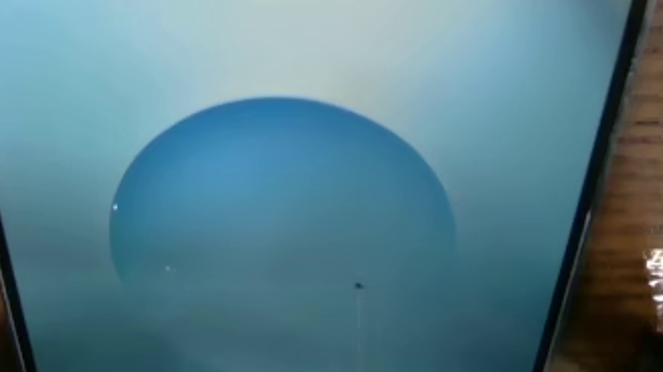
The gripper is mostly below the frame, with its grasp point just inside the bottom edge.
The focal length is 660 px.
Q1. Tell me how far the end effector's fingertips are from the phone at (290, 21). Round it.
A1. approximately 0.05 metres

